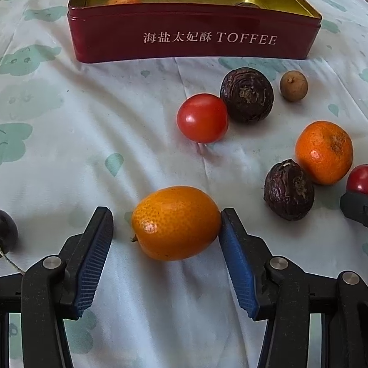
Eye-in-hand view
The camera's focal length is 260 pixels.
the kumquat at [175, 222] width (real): 4.0 centimeters
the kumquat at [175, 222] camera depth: 10.3 centimeters
